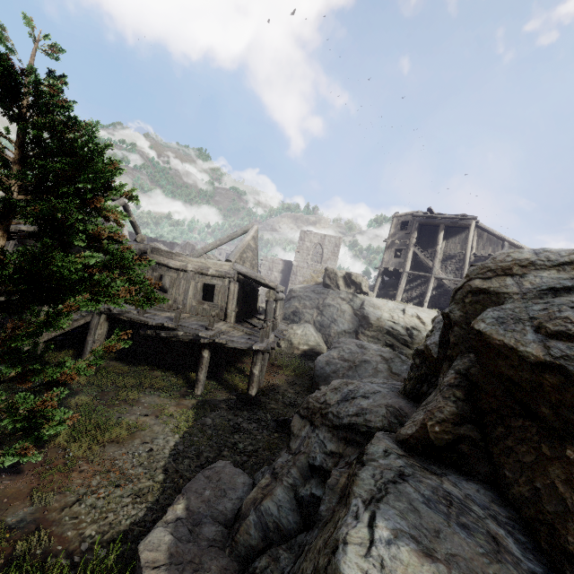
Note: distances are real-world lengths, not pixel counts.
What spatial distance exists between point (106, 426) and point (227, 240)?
12047 millimetres

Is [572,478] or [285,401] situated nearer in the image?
[572,478]

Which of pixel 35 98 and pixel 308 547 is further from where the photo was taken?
pixel 35 98

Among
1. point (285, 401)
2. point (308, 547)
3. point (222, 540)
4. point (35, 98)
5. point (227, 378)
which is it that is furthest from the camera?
point (227, 378)

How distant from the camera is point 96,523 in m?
5.46

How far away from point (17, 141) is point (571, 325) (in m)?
7.71

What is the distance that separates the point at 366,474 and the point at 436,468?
92 centimetres

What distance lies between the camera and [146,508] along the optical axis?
6.00 meters

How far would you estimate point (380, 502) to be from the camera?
9.71 ft

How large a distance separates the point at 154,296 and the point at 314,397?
4681mm

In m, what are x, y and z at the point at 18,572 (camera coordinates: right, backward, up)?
(-4.07, -4.34, -4.32)

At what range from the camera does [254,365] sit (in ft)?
38.3

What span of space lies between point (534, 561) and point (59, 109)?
25.5ft

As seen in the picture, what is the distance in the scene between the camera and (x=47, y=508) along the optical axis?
5586 millimetres

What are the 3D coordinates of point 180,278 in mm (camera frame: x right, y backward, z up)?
(-5416, -14625, 434)

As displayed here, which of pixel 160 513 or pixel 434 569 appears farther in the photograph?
pixel 160 513

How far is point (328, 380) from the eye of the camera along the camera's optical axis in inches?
552

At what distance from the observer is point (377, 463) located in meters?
3.55

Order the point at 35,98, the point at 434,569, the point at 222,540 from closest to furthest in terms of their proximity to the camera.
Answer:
the point at 434,569 → the point at 35,98 → the point at 222,540

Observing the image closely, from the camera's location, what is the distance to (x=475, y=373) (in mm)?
3893

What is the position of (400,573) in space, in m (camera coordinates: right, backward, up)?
(0.92, -2.33, -2.33)

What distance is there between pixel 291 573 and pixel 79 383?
10.8 metres

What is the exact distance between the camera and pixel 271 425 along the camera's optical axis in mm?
10312
